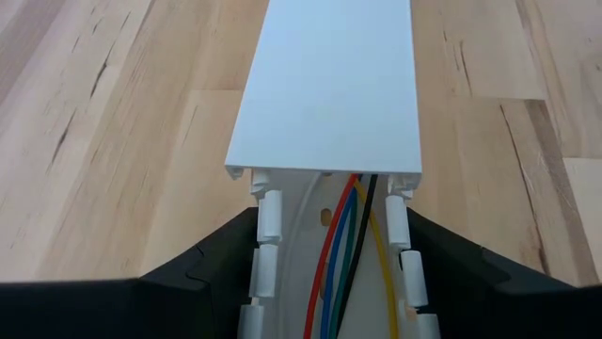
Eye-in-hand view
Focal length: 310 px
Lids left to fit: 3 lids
For this image, determine the depth of the flat white lid at <328, 85>. Give it in meters. Digits only.
0.093
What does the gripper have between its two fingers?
a white channel with coloured wires
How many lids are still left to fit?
There are 3 lids left to fit.
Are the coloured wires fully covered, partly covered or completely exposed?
partly covered
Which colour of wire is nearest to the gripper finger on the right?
yellow
